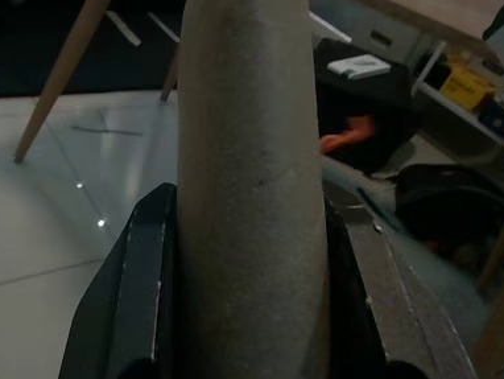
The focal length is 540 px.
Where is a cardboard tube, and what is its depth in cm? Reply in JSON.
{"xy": [253, 330], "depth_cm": 7.1}
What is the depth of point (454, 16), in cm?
75.8
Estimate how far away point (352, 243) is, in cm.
7.4
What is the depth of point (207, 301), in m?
0.074
